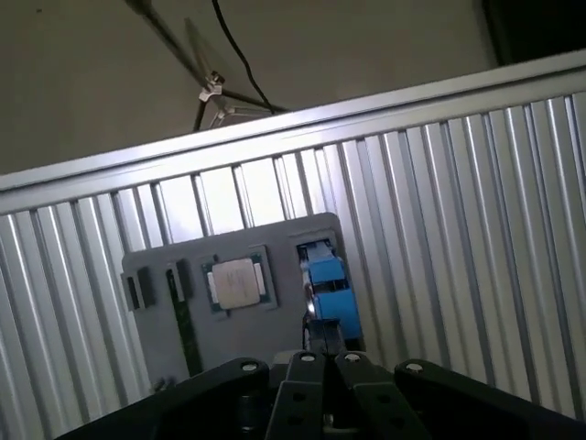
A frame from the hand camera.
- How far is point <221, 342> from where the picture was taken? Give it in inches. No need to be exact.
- 13 inches or so.
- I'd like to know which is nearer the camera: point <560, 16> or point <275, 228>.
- Point <275, 228> is nearer the lens.
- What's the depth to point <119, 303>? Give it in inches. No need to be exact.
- I'd say 13 inches.
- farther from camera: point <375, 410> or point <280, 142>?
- I think point <280, 142>.
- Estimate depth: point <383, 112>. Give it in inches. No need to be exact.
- Point <383, 112> sits about 13 inches away.
